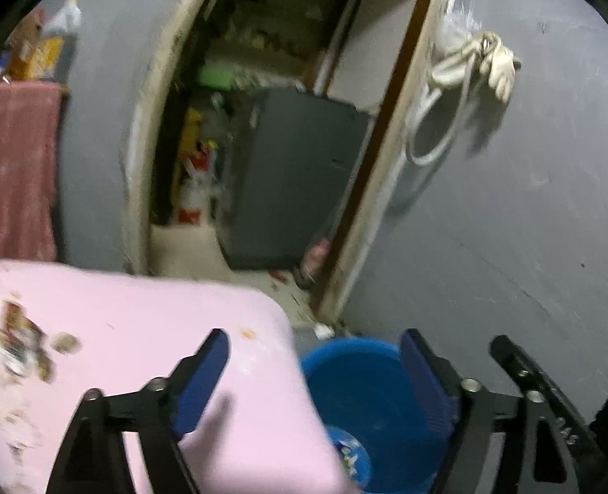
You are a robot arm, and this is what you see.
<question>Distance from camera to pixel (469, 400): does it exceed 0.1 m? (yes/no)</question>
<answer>no</answer>
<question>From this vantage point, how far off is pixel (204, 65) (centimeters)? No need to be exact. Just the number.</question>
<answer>129</answer>
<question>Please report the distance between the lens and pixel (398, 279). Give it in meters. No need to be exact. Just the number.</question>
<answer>0.83</answer>
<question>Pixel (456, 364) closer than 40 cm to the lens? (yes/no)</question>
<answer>no</answer>
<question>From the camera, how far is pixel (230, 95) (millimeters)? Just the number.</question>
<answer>1286</answer>
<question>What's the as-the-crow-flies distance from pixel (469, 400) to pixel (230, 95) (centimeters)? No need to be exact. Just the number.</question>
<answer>164</answer>
